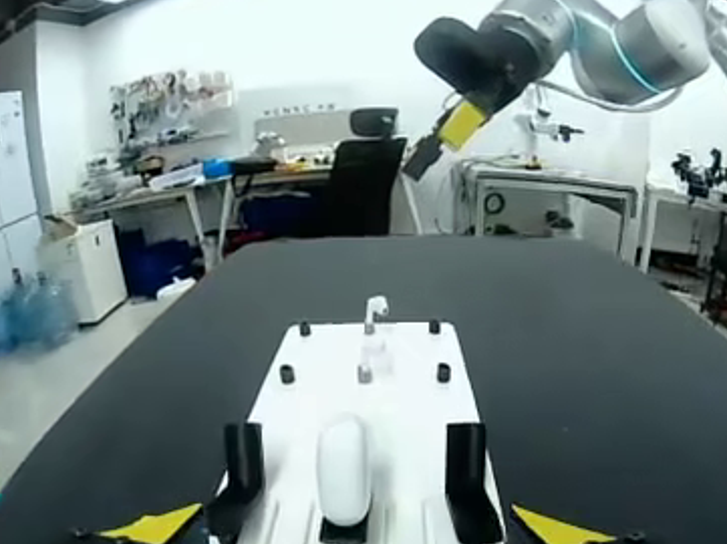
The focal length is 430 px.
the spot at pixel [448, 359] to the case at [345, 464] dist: 190 mm
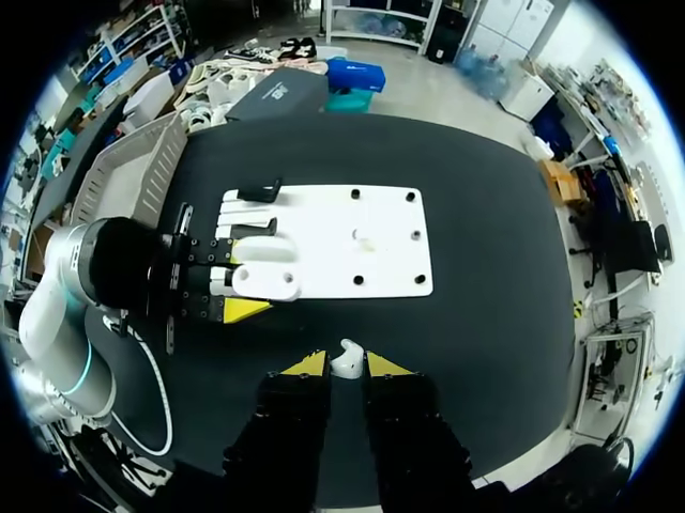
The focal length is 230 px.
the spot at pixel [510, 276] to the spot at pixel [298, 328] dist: 337 mm
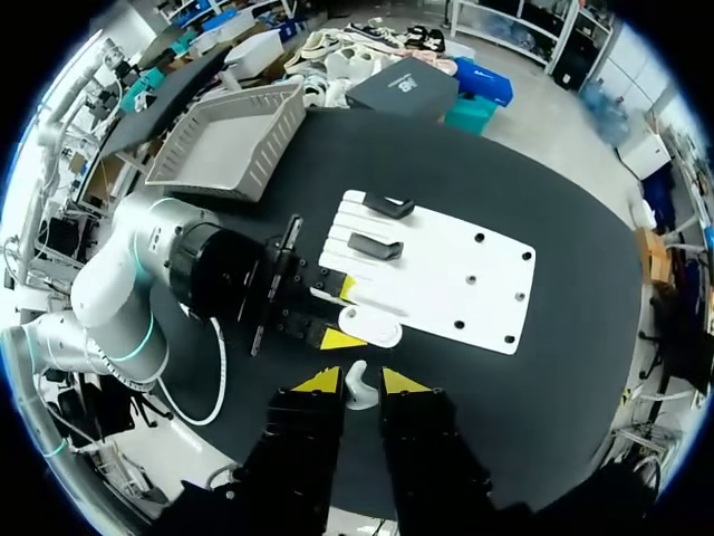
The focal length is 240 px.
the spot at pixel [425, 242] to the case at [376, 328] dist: 169 mm
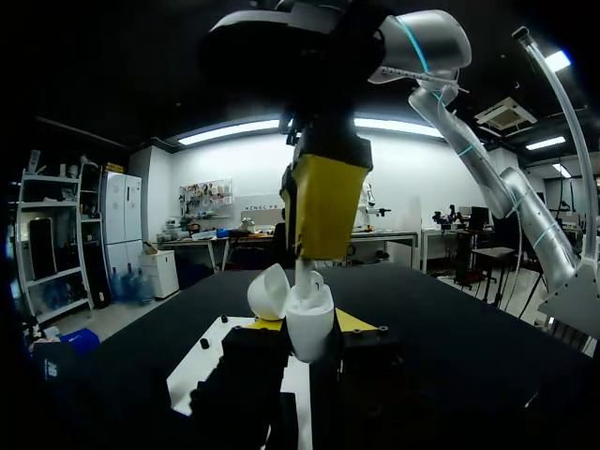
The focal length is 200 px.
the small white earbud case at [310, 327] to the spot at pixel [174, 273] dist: 3035 mm
